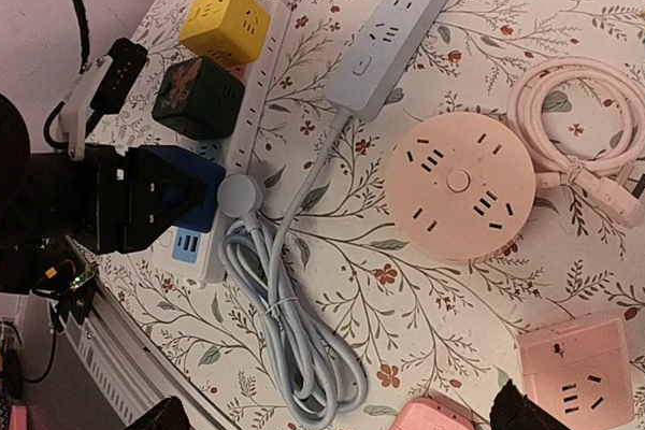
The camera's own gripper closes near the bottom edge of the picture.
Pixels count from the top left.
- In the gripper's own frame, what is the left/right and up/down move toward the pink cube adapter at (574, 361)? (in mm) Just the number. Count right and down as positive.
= [119, 35]
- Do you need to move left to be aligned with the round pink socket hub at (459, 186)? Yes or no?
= no
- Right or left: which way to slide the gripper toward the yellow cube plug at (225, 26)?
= left
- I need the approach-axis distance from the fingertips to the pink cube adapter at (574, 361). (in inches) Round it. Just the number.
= 2
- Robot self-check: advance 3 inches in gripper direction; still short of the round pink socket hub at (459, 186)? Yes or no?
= yes
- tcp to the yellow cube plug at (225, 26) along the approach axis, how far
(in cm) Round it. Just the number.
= 27
